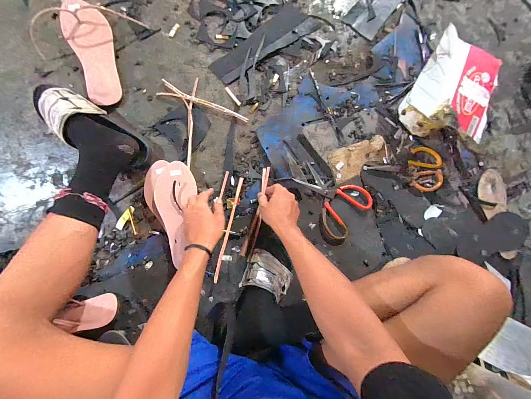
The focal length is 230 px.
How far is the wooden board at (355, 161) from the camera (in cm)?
60.2
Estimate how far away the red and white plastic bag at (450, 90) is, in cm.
58.4
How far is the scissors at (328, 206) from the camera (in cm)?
57.6
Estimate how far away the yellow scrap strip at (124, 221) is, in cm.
54.5
